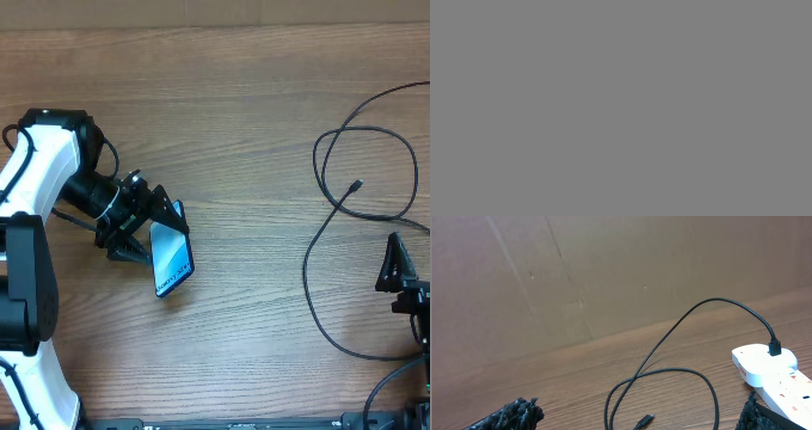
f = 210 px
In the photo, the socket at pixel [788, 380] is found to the right of the gripper.
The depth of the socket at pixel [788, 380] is 285 mm.
